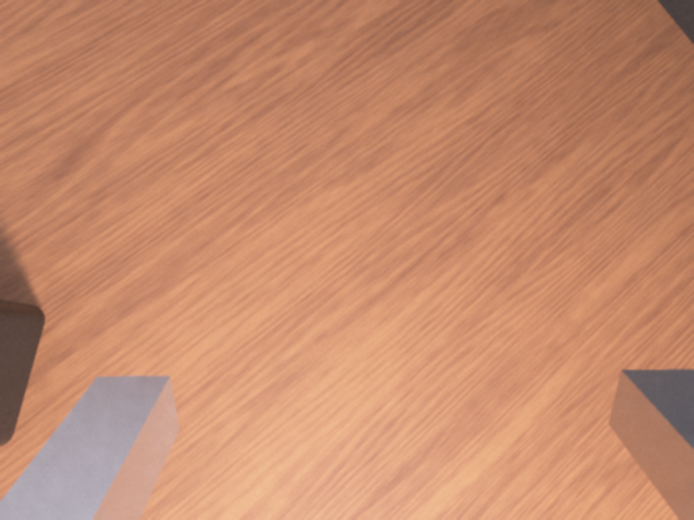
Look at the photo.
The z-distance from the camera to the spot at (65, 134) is 0.356 meters.
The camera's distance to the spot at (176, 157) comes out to 0.367 meters.
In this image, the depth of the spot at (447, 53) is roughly 0.417 meters.
